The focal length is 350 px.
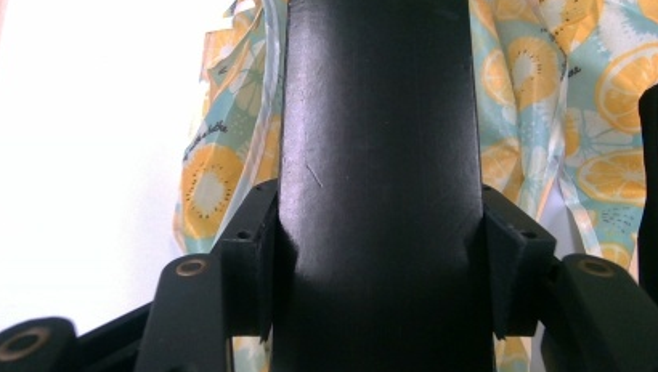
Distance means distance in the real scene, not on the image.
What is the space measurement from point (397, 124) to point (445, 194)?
21 millimetres

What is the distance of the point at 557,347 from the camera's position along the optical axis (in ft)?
0.22

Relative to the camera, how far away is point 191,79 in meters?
0.27

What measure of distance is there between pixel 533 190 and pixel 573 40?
0.07 meters

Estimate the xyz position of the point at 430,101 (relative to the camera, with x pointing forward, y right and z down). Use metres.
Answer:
(0.089, 0.026, -0.022)

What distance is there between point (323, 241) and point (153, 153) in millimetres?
236

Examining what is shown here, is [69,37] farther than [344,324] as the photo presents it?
Yes

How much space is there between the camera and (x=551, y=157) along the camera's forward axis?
0.611 feet

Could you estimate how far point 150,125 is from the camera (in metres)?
0.28

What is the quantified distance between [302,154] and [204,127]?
115 mm

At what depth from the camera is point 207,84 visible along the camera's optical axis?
230 millimetres

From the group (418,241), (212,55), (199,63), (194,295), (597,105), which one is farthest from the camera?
(199,63)

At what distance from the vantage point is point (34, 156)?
294 millimetres

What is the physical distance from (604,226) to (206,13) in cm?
31.0

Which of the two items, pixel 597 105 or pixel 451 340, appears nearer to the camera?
pixel 451 340

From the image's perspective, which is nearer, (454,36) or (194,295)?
(194,295)

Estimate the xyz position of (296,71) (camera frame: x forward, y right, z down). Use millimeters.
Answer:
(92, -9, -30)

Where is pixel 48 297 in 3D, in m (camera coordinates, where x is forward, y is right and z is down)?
(0.275, -0.221, 0.088)

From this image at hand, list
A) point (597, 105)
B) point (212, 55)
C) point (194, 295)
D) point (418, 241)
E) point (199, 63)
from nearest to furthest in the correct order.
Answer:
point (194, 295)
point (418, 241)
point (597, 105)
point (212, 55)
point (199, 63)

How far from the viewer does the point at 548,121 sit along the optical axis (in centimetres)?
17.7

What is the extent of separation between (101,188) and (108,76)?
0.09 m

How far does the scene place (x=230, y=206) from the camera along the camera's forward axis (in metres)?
0.16

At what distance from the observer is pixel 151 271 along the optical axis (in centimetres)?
26.0
